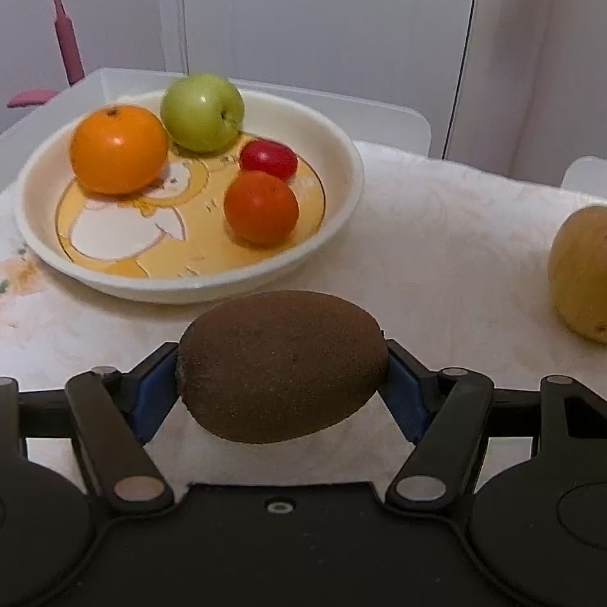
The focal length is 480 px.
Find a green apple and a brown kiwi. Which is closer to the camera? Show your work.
Green apple: pixel (203, 107), depth ≈ 29.7 cm
Brown kiwi: pixel (271, 367), depth ≈ 12.4 cm
Compare the depths: 12.4 < 29.7
Answer: brown kiwi
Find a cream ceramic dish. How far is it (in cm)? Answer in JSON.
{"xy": [317, 139], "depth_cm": 31.2}
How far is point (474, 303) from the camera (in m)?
0.236
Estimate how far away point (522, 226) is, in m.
0.285
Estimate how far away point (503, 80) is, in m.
1.076
